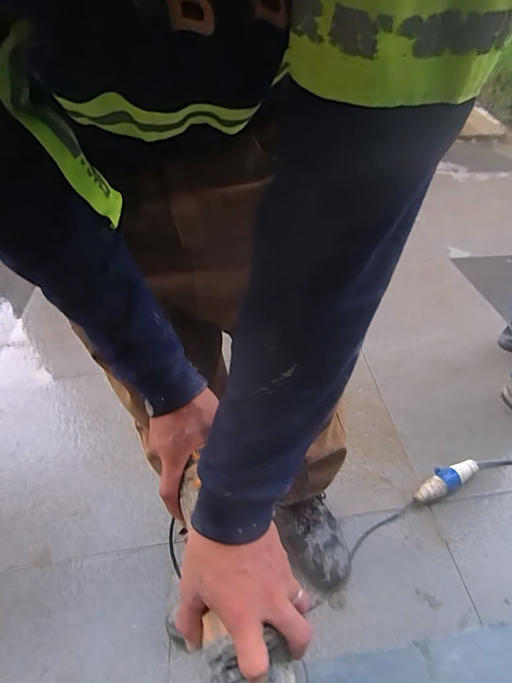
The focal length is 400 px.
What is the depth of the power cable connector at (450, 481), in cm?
100.9
